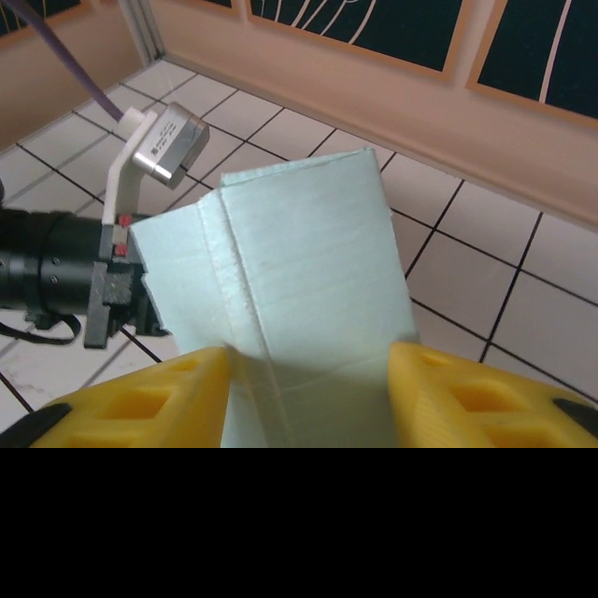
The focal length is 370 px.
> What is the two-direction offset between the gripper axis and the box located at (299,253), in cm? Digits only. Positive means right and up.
[0, 3]
